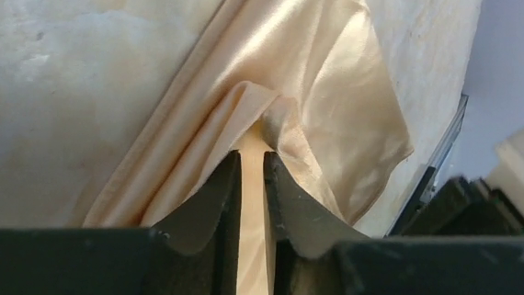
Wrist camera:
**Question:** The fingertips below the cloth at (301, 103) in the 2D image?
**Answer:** Yes.

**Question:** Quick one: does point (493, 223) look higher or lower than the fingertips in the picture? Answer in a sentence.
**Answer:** Point (493, 223) is lower in the picture.

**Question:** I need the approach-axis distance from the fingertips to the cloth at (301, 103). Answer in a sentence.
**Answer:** Along the tool axis, the cloth at (301, 103) sits beyond the tool tip by 5.1 cm.

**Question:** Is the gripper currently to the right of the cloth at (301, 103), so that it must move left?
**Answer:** No.

